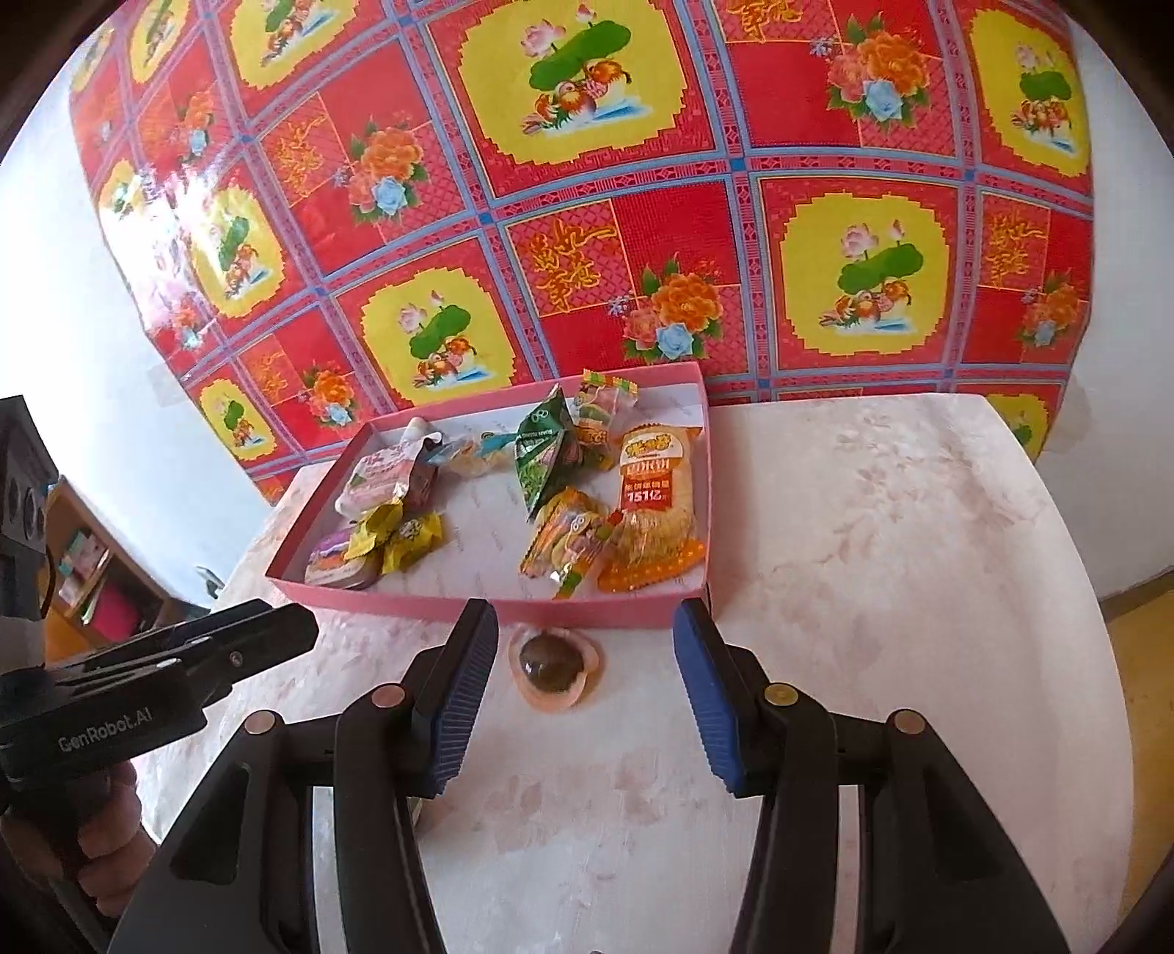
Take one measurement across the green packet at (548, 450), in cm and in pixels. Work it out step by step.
Real size ≈ 3.8 cm
Edges: (515, 459), (579, 443)
Size in pixels = sqrt((579 - 515)^2 + (459 - 443)^2) = 66 px
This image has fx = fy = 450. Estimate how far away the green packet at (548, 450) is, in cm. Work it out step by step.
Distance = focal length * real size / size in pixels = 450 * 3.8 / 66 = 25.9 cm
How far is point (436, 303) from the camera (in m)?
0.272
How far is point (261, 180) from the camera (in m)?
0.197
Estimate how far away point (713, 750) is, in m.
0.074
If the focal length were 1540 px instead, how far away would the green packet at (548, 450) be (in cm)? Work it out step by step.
Distance = focal length * real size / size in pixels = 1540 * 3.8 / 66 = 88.7 cm
